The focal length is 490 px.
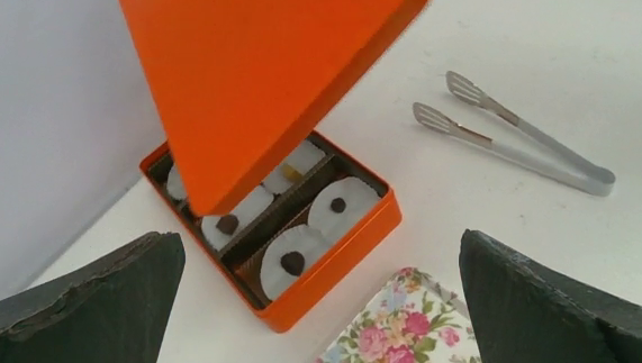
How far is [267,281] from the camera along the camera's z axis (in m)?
0.565

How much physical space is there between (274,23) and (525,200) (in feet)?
1.248

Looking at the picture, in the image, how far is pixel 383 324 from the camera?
50.0 centimetres

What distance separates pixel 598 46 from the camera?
620 mm

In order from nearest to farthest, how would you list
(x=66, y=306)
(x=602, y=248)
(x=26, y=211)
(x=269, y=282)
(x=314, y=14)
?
(x=66, y=306) < (x=314, y=14) < (x=602, y=248) < (x=269, y=282) < (x=26, y=211)

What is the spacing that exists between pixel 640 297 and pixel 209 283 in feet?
1.498

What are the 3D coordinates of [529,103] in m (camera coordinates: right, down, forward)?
(0.258, -0.096, 0.603)

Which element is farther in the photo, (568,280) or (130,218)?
(130,218)

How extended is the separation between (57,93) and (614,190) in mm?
673

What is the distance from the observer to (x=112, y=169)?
28.81 inches

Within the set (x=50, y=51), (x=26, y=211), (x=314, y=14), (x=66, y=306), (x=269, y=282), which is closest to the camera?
(x=66, y=306)

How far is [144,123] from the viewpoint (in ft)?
2.411

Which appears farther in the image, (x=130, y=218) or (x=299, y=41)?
(x=130, y=218)

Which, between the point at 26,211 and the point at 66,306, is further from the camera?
the point at 26,211

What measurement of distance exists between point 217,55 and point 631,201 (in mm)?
442

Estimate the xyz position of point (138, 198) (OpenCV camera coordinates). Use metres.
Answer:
(-0.270, 0.025, 0.720)

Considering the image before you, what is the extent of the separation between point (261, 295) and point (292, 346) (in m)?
0.072

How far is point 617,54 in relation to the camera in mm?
605

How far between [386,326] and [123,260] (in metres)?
0.419

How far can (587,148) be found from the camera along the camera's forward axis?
54.4cm

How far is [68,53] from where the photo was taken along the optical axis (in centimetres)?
61.7

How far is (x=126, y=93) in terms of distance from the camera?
694 millimetres

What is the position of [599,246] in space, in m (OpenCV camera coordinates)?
(0.276, 0.065, 0.480)
